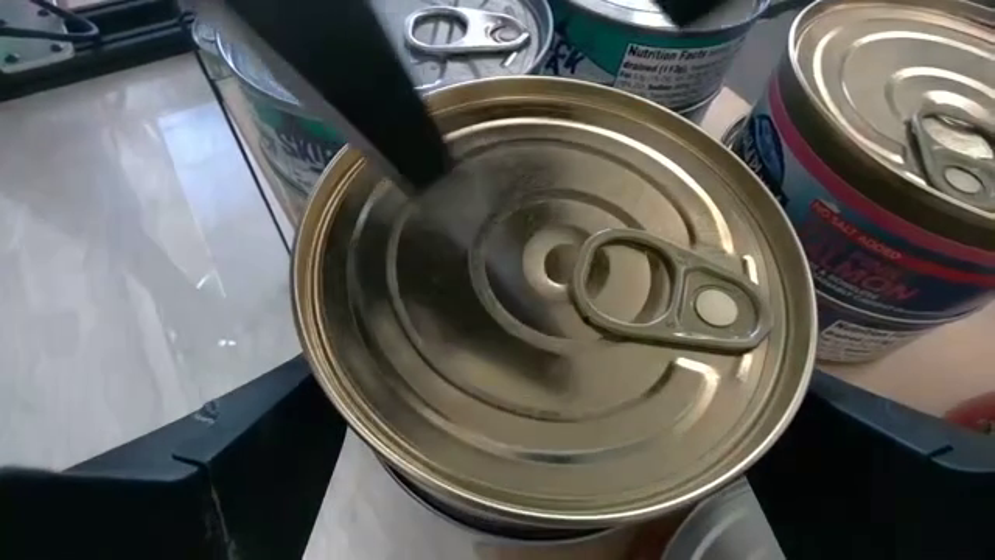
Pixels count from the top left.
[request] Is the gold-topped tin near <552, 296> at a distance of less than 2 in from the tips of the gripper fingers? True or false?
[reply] true
